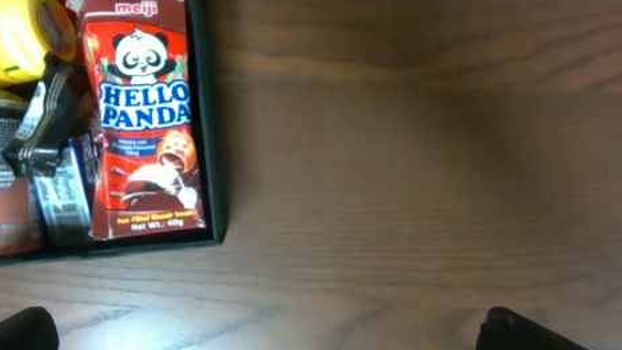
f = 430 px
As seen in the photo, which lies farther from the camera: the surface at (554, 0) or the surface at (86, 159)?
surface at (554, 0)
Could you tell me how far apart the surface at (606, 299) and the surface at (353, 160) really are? Answer in cm.
24.3
Distance of the surface at (66, 116) from the lens? Answer in cm.
24.2
